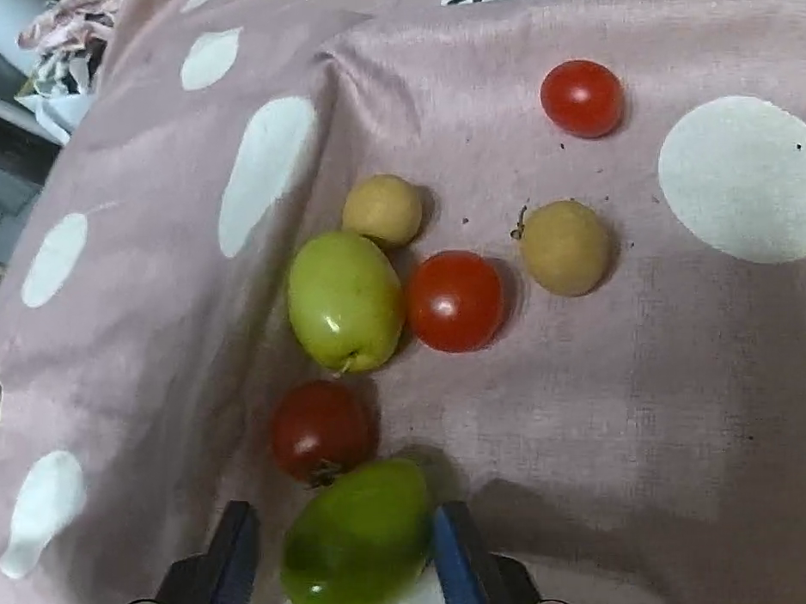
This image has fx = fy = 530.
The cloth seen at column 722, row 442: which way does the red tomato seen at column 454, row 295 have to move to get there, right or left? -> Right.
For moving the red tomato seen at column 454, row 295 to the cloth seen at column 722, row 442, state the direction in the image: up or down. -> Down.
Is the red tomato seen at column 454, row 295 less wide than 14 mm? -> Nope.
